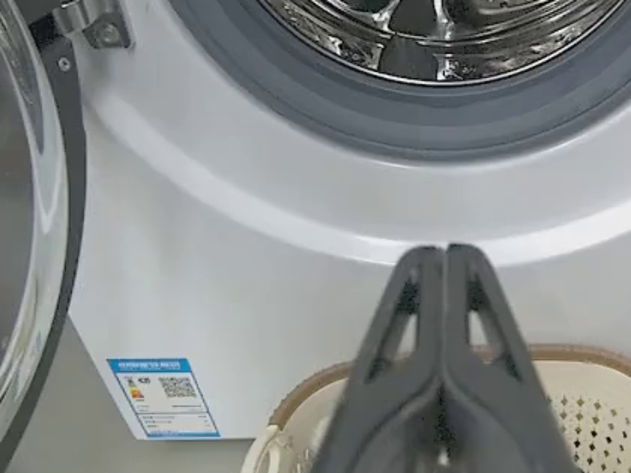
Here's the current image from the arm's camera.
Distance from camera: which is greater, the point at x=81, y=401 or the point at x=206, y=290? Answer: The point at x=81, y=401
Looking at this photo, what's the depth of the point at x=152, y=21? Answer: 47.6 centimeters
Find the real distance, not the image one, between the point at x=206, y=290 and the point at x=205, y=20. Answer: 20.3 centimeters
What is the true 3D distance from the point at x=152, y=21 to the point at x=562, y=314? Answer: 34.1 centimeters
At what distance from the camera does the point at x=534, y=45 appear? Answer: 49.2 centimeters
